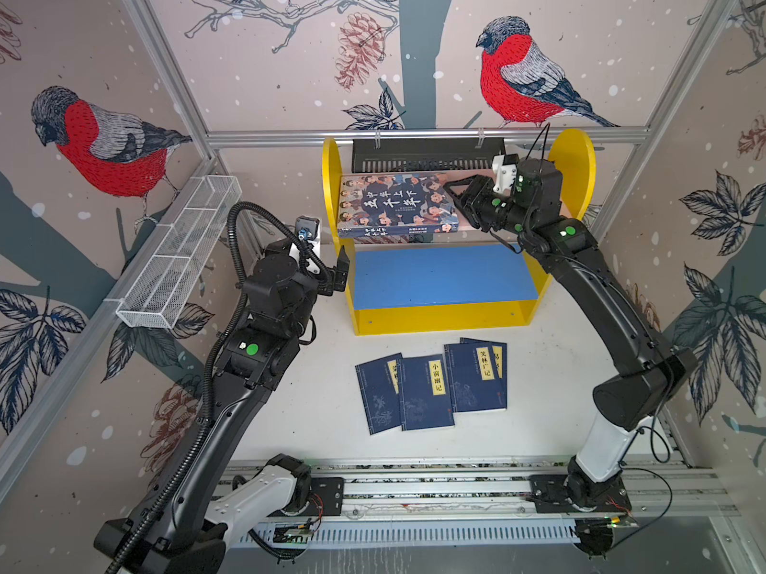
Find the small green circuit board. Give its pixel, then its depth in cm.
(306, 534), 70.6 cm
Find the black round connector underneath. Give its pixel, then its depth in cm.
(600, 532), 72.6 cm
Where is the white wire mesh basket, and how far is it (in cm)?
(160, 293), 71.5 cm
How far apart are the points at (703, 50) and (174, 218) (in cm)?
125.0
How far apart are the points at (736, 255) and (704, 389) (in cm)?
31.3
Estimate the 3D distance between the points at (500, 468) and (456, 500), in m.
0.129
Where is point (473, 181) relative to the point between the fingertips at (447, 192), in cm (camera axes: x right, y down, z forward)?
3.9, -0.3, -7.6
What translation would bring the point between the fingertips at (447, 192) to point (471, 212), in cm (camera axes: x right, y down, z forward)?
3.5, 5.4, -7.7
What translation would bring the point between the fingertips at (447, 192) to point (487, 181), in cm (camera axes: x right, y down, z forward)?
5.9, 0.3, -9.6
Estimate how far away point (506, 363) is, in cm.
93.3
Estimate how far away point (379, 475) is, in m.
0.776
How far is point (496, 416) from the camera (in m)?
0.849
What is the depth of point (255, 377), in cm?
43.5
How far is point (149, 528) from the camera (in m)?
0.363
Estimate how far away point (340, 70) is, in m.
0.844
